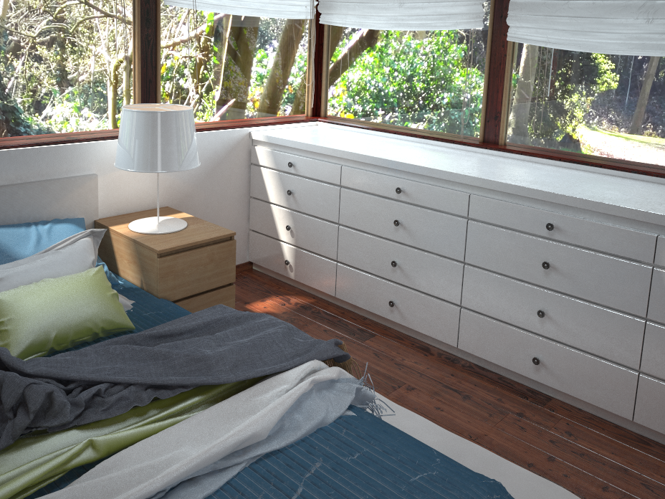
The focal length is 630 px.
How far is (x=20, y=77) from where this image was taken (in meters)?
2.84

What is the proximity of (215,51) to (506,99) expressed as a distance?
1.70 meters

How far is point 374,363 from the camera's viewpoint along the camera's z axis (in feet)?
9.84

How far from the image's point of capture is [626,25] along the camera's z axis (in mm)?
2732

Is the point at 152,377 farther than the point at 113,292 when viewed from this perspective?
No

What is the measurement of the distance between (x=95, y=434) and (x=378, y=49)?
285 cm

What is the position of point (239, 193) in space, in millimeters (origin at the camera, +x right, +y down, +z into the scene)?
(-570, -345, 3834)

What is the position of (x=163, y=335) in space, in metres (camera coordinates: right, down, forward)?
(-0.57, 0.28, 2.19)

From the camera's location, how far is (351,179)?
3.27 meters

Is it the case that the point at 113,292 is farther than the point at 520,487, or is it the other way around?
the point at 113,292

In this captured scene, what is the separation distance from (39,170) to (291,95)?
177cm

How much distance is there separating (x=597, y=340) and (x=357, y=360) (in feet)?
3.42

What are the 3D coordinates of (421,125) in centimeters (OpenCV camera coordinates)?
(55, -75, 375)

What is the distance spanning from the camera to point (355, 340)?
3.20 m

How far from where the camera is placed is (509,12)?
10.1 ft

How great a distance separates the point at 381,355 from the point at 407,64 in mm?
1762

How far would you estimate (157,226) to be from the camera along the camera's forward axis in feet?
9.96

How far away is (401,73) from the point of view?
3.76 metres

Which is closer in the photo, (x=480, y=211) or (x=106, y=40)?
(x=480, y=211)

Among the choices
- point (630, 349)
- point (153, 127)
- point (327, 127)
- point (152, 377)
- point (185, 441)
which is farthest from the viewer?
point (327, 127)

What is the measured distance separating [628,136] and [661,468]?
144 cm

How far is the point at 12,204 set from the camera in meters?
2.82

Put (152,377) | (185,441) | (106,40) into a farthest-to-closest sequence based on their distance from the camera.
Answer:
(106,40)
(152,377)
(185,441)
